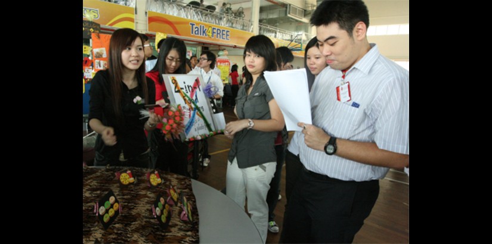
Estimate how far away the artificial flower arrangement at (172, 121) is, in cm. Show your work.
Edge pixels: (172, 105), (172, 137)
True span ≈ 18.5 cm
Span in pixels = 137 − 105 = 32 px
Focal length ≈ 270 px
Depth = focal length × true span ÷ span in pixels = 270 × 18.5 ÷ 32 = 156.1 cm
